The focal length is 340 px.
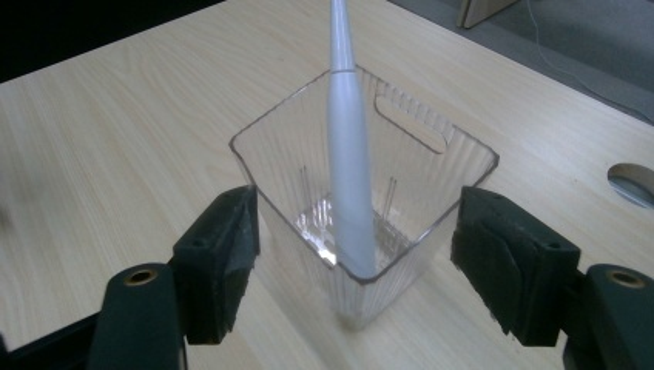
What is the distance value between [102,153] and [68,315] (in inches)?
6.17

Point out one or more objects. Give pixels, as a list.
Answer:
- clear plastic holder (432, 154)

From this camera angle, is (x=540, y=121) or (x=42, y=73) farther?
(x=42, y=73)

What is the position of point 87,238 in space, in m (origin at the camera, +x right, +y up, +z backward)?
(-0.194, -0.043, -0.270)

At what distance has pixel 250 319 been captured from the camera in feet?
0.751

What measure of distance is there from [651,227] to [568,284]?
285 mm

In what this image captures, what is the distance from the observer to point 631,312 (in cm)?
5.4

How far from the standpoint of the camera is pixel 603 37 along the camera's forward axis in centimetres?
157.4

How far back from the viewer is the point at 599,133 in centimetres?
32.6

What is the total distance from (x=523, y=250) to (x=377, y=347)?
17.2 centimetres

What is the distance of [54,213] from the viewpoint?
0.936 feet

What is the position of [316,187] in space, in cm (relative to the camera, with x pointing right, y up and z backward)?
(-0.7, -0.2, -26.6)

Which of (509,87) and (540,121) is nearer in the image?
(540,121)

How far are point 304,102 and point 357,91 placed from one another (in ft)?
0.109

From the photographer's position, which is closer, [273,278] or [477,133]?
[273,278]

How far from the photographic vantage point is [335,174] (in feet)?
0.624

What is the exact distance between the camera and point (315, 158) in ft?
0.792

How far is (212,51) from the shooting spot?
424 millimetres
